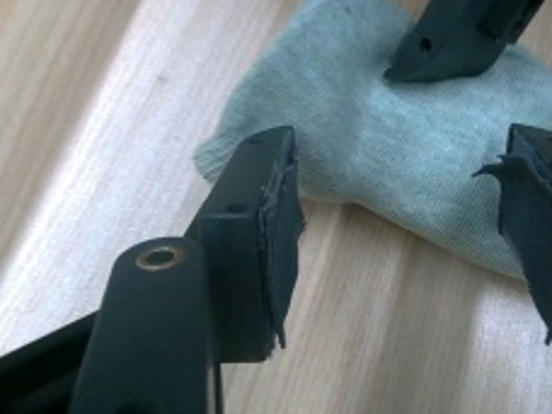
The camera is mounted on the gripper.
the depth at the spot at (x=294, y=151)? 9.7 cm
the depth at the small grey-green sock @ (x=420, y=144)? 11.2 cm
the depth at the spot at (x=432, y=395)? 11.2 cm
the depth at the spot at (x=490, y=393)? 11.0 cm
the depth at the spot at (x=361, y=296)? 12.0 cm
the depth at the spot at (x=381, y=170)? 11.4 cm
